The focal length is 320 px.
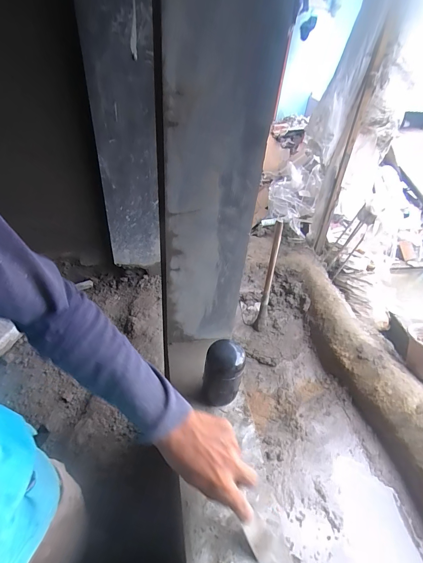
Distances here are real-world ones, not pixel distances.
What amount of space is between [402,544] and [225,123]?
159.3 cm

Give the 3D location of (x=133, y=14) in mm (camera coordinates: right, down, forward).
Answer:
(-275, -940, 1112)

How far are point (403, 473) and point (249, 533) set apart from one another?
1226 millimetres

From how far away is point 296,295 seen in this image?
1.951m

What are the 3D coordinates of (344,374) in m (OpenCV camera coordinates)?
(0.665, 0.465, 1.581)

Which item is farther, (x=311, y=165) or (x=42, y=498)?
(x=311, y=165)

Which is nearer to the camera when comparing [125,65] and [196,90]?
[196,90]

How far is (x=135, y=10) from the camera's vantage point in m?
1.102

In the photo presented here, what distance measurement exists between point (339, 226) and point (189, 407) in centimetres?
226.8

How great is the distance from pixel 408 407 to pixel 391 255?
1.478 meters

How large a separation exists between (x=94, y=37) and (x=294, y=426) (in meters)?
1.757

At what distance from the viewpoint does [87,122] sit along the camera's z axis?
1.357 m

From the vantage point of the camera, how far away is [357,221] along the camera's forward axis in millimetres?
2015

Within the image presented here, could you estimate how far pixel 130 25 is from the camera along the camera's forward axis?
1.140 metres

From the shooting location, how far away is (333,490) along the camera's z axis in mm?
1298

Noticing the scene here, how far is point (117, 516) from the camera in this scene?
114.6 cm

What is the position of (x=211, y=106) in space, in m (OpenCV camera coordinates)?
(0.000, -0.211, 0.381)

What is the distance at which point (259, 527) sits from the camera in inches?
16.92

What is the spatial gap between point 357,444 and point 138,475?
0.973 meters

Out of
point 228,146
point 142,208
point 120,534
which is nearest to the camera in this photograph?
point 228,146

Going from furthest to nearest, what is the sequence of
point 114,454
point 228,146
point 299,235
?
point 299,235
point 114,454
point 228,146

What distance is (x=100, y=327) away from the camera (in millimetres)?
422

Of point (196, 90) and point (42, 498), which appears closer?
point (196, 90)
